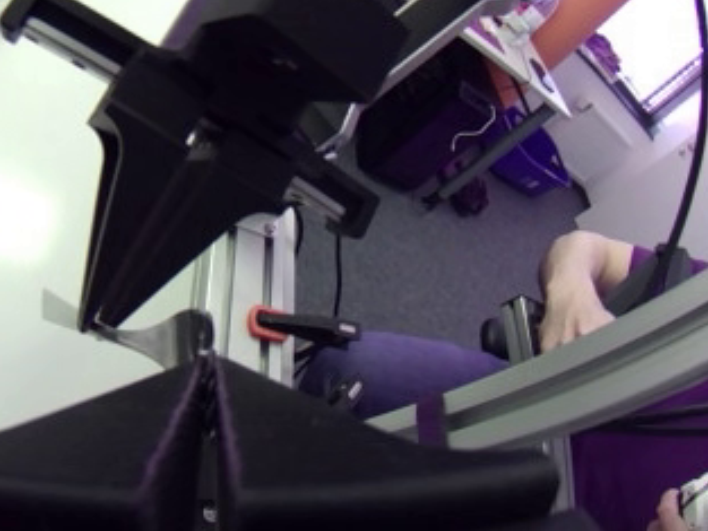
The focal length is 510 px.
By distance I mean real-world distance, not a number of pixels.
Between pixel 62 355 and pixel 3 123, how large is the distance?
243 millimetres

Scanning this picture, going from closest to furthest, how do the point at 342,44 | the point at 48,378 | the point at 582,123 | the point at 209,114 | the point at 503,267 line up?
1. the point at 342,44
2. the point at 209,114
3. the point at 48,378
4. the point at 503,267
5. the point at 582,123

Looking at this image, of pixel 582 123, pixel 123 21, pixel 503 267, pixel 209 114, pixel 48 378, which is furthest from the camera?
pixel 582 123

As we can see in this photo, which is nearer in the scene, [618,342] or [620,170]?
[618,342]

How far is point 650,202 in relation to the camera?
3.079 m

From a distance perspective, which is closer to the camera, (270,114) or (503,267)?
(270,114)

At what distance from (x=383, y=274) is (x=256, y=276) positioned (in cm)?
134.7

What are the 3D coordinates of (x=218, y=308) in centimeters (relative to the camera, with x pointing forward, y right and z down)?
(43.5, -11.7, 3.8)

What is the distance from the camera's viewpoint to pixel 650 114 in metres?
3.165

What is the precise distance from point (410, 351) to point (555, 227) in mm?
2621

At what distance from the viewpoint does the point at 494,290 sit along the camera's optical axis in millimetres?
2253

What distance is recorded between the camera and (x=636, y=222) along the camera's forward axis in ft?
10.342

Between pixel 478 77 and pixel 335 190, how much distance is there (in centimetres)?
172.8

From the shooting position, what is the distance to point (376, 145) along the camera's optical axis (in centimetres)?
197.8

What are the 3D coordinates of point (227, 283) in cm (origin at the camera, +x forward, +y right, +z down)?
(45.4, -11.4, 1.7)

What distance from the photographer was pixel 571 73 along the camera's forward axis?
2760 mm

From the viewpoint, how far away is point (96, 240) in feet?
0.506

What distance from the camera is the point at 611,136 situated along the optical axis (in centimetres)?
317.0

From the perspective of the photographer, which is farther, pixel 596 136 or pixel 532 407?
pixel 596 136

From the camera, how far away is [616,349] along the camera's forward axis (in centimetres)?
16.7

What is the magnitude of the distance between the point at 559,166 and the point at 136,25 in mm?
2871

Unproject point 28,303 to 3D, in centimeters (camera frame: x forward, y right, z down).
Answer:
(35.4, -26.0, 3.5)

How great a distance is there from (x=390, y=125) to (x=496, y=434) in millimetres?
1836
